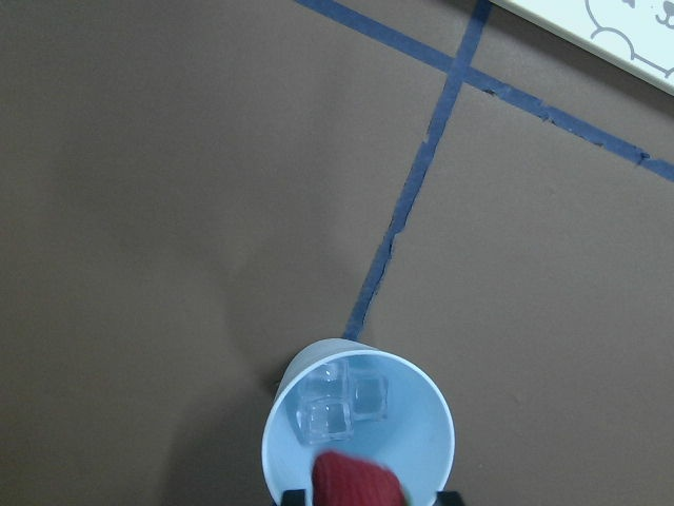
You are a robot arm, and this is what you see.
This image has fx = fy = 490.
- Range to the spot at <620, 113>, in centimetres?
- Estimated at 29.7 centimetres.
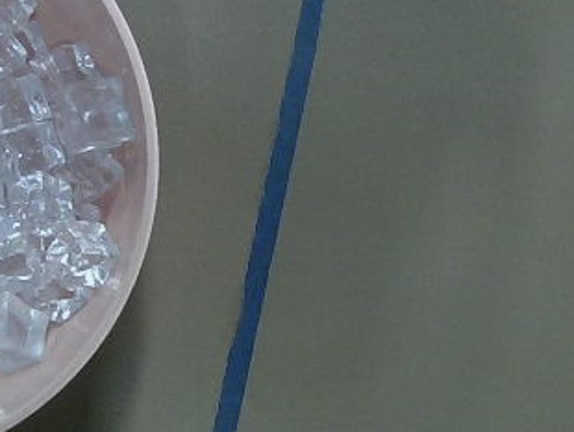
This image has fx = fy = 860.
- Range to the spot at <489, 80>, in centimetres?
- Estimated at 37.6 centimetres.
